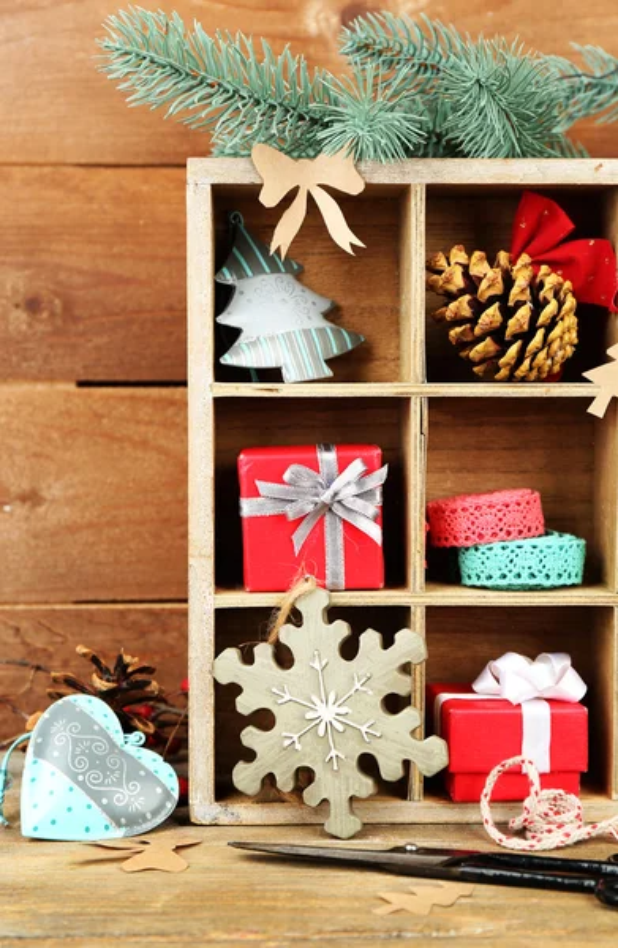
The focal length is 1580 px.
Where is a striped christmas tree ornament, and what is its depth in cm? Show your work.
Pixel: (277, 313)
Endpoints: (231, 215), (321, 378)
Size in pixels = √((321 − 231)² + (378 − 215)²) = 186 px
Physical size ≈ 8.6 cm
Distance = focal length × physical size ÷ size in pixels = 1580 × 8.6 ÷ 186 = 73.1 cm
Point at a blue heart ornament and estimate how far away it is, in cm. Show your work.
Pixel: (92, 776)
Endpoints: (29, 748), (171, 812)
Size in pixels = √((171 − 29)² + (812 − 748)²) = 156 px
Physical size ≈ 6.7 cm
Distance = focal length × physical size ÷ size in pixels = 1580 × 6.7 ÷ 156 = 67.9 cm
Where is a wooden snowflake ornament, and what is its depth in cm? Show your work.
Pixel: (331, 713)
Endpoints: (280, 634), (384, 779)
Size in pixels = √((384 − 280)² + (779 − 634)²) = 178 px
Physical size ≈ 7.7 cm
Distance = focal length × physical size ÷ size in pixels = 1580 × 7.7 ÷ 178 = 68.3 cm
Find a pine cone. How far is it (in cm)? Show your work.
Pixel: (504, 313)
Endpoints: (427, 261), (569, 357)
Size in pixels = √((569 − 427)² + (357 − 261)²) = 171 px
Physical size ≈ 7.6 cm
Distance = focal length × physical size ÷ size in pixels = 1580 × 7.6 ÷ 171 = 70.2 cm
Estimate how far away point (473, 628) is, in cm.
77.6
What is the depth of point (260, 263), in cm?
74.0
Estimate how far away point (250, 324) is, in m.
0.728
